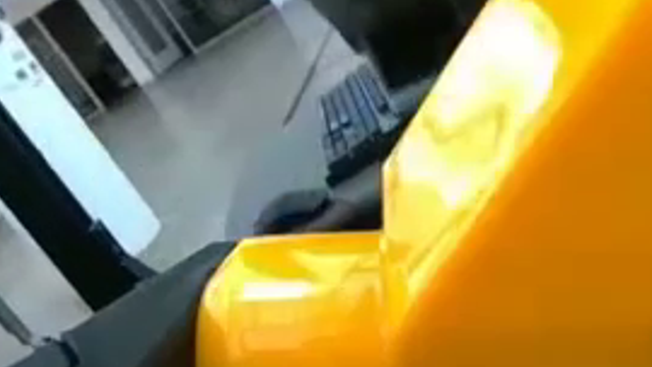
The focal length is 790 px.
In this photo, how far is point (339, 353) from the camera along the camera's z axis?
3.12 inches

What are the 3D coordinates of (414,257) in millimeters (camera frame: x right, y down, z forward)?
(8, 7, 74)

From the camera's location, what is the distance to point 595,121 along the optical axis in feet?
0.198

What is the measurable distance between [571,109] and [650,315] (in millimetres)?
21

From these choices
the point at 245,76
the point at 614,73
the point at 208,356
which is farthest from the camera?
the point at 245,76

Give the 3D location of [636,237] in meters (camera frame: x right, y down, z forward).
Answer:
(0.026, 0.005, 0.065)

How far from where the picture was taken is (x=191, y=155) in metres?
4.584

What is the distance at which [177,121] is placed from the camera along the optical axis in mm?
4993

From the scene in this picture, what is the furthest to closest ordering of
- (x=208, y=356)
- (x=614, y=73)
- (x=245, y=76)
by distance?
(x=245, y=76), (x=208, y=356), (x=614, y=73)

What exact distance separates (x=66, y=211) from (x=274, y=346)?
22.47 inches

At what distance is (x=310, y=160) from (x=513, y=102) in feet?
3.787

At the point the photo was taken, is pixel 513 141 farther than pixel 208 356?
No

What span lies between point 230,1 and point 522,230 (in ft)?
16.976

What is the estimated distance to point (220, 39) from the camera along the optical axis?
17.255 ft

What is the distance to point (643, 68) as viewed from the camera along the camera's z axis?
5.8 centimetres

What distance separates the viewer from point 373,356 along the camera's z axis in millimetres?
78

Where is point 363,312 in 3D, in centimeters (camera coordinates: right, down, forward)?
(0.4, 1.3, 8.0)

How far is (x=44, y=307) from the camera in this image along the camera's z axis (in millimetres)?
4199

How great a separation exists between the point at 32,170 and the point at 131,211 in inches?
153.26

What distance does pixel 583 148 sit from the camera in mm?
62

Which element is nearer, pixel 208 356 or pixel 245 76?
pixel 208 356

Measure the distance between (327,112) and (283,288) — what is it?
1.307 m

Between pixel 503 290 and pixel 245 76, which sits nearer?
pixel 503 290
